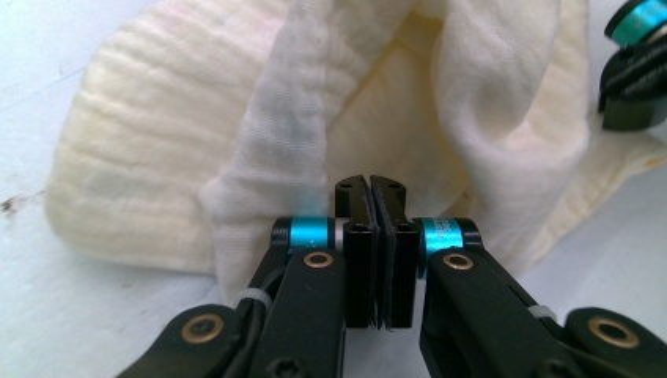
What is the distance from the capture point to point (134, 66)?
0.085 metres

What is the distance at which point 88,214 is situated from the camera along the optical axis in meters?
0.086

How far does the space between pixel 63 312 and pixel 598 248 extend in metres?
0.173

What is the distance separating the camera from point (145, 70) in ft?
0.282

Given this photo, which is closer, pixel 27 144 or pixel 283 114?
pixel 283 114

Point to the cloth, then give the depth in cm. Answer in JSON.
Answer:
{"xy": [158, 158], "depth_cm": 8.7}

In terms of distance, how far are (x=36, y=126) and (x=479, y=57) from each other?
0.151 m

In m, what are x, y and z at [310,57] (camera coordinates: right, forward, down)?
(-0.005, 0.072, -0.028)

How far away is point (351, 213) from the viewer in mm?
80

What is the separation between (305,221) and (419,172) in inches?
1.46

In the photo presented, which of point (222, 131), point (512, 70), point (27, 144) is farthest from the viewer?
point (27, 144)

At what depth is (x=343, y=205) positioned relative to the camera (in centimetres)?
8.9

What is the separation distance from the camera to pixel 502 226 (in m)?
0.085

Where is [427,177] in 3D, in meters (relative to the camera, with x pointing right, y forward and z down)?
(0.026, 0.096, -0.003)

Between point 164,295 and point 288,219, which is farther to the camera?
point 164,295

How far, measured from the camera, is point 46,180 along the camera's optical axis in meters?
0.117

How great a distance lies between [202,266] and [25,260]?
0.057m

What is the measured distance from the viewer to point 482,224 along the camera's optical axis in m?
0.086
